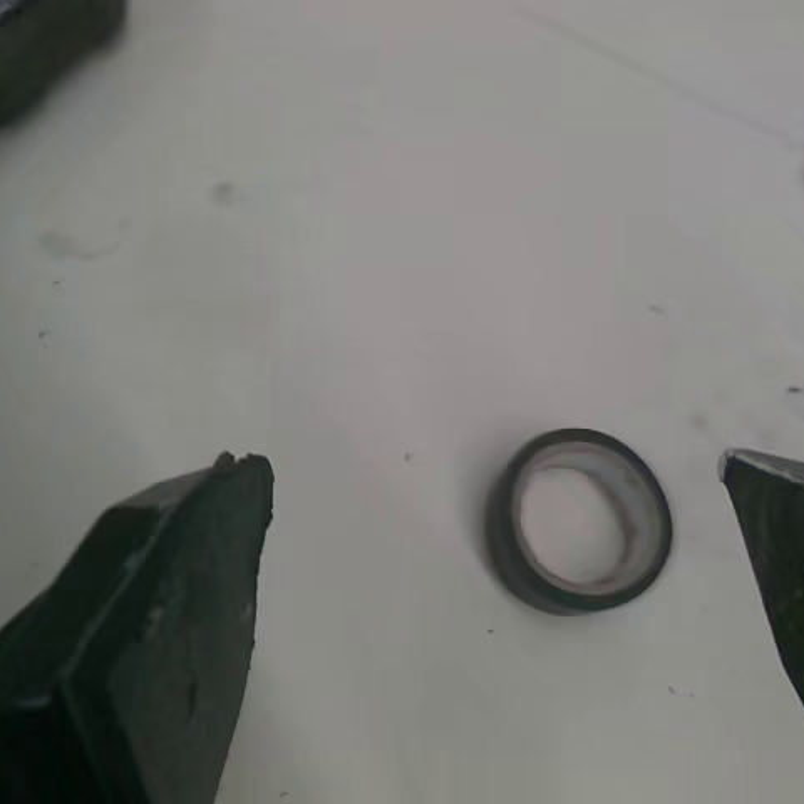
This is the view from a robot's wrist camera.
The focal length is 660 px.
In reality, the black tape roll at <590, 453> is 2.0 inches wide.
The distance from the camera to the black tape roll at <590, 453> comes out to 7.5 inches.
